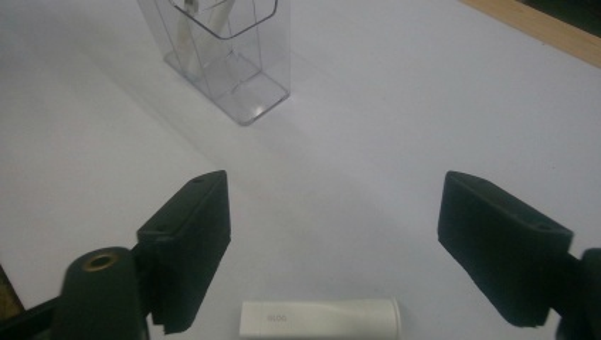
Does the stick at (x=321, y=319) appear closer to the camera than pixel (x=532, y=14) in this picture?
Yes
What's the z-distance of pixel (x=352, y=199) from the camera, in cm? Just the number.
23.3
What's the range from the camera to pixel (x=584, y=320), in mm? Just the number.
58
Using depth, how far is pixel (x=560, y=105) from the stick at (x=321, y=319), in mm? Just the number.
304
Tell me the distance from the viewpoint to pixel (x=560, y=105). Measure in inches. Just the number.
11.5
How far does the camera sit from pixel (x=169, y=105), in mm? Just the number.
276
